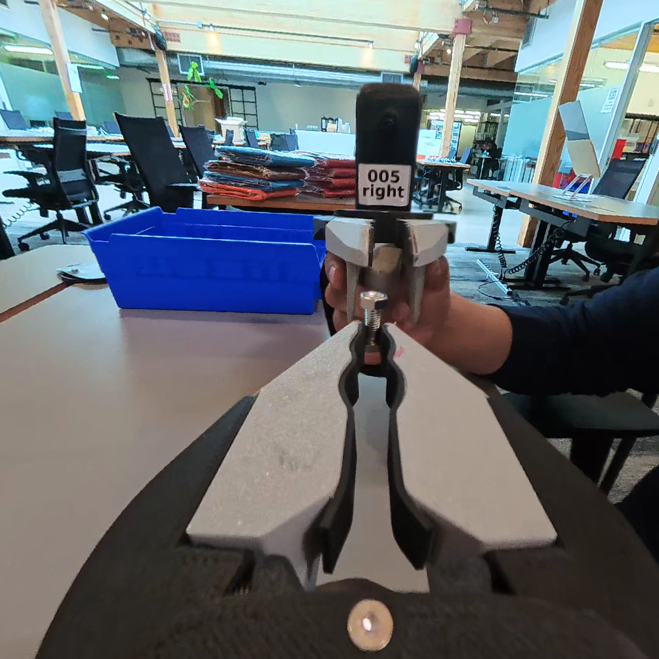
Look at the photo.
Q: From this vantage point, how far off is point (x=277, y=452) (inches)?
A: 3.1 in
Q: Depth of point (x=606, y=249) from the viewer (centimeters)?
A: 242.8 cm
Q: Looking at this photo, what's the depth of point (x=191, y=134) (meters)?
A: 2.829 m
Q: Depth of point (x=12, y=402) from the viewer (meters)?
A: 0.368 m
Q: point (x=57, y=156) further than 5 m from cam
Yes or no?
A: no
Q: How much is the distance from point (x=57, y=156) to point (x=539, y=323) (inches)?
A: 154.4 in
